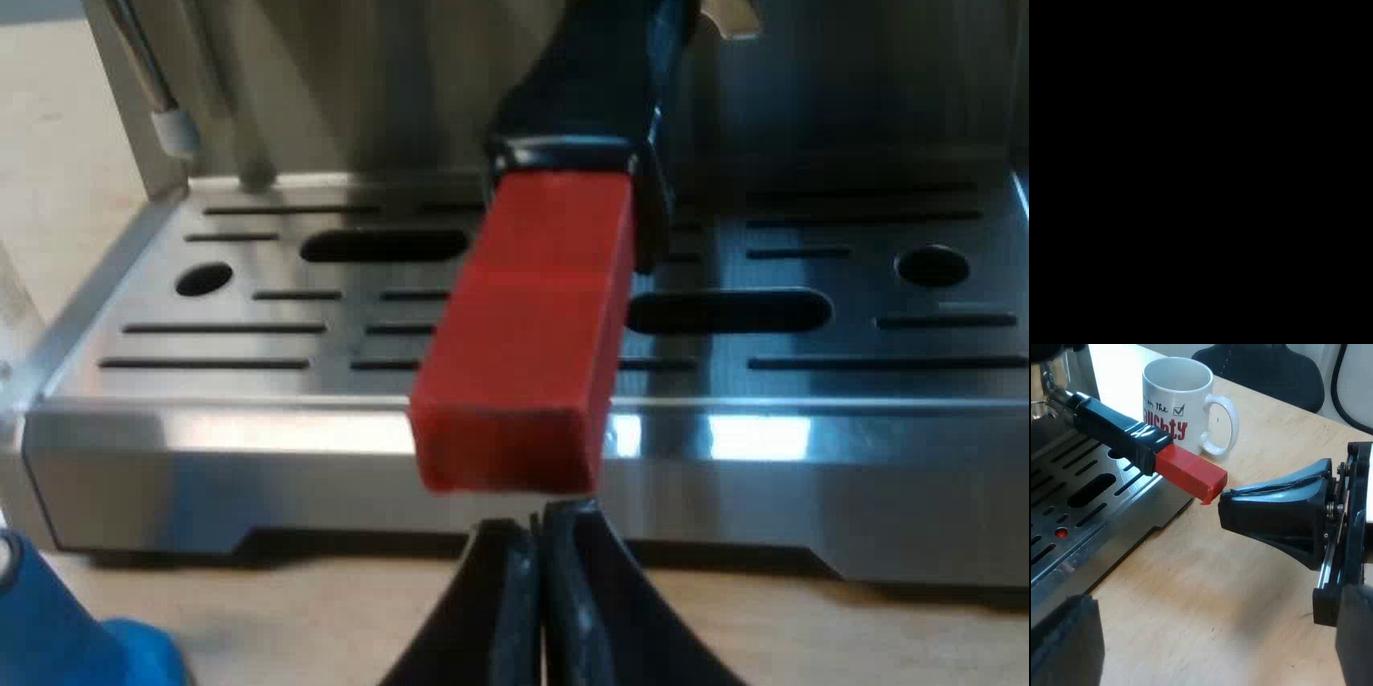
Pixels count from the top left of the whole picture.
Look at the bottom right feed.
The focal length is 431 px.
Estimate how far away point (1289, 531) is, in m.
0.261
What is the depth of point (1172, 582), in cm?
40.6
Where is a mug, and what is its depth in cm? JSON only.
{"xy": [1180, 401], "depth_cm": 47.2}
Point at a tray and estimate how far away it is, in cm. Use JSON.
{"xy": [1038, 551], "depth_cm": 34.5}
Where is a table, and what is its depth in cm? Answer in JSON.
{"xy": [1209, 578], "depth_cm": 41.3}
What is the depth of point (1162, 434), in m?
0.289
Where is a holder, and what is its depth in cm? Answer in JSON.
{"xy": [1045, 394], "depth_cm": 31.7}
